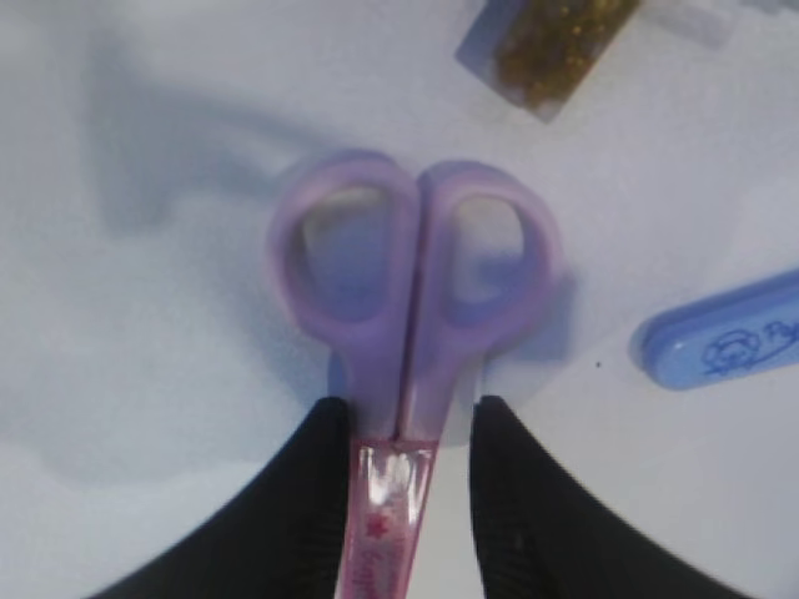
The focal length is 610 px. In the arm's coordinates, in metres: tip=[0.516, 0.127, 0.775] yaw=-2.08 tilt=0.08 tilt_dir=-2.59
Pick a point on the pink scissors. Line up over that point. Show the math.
Pink scissors: pixel (406, 337)
Where the gripper would land: (411, 439)
Error right in the picture: about -0.001 m
Error up in the picture: about 0.022 m
Picture right, in the arm's axes = (cos(yaw), sin(yaw)) = (cos(-2.08), sin(-2.08)) = (-0.487, -0.873)
Picture up, in the arm's axes = (-sin(yaw), cos(yaw)) = (0.873, -0.487)
Move = error right * picture right + error up * picture up = -0.001 * (-0.487, -0.873) + 0.022 * (0.873, -0.487) = (0.020, -0.010) m
New position = tip + move = (0.516, 0.127) + (0.020, -0.010) = (0.536, 0.117) m
Length of the move = sqrt(0.020^2 + (-0.010)^2) = 0.022 m
Lined up to begin with (within 0.02 m)? 0.022 >= 0.02, so no
